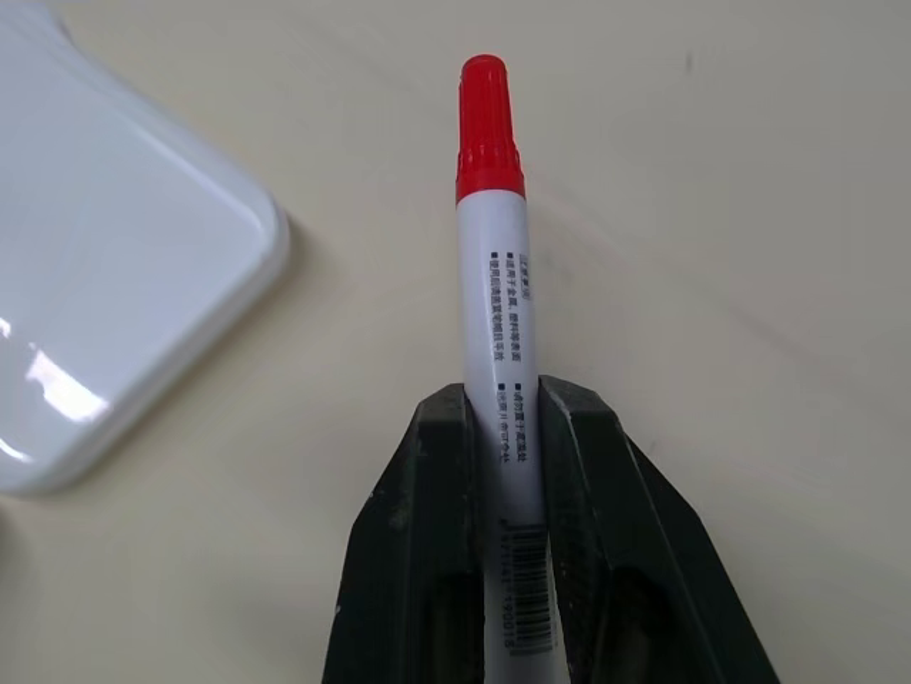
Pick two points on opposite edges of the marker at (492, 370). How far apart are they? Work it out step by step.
Real size ≈ 1.1 cm
Opposite edges: (465, 372), (536, 367)
Apparent size = √((536 − 465)² + (372 − 367)²) = 71 px
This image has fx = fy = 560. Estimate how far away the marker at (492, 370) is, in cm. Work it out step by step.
Distance from the camera = focal length × real size ÷ apparent size = 560 × 1.1 ÷ 71 = 8.7 cm
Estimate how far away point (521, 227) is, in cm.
9.6
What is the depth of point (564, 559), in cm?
7.3
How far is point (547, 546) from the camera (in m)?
0.082
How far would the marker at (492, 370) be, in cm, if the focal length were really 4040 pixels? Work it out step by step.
Distance from the camera = focal length × real size ÷ apparent size = 4040 × 1.1 ÷ 71 = 62.6 cm
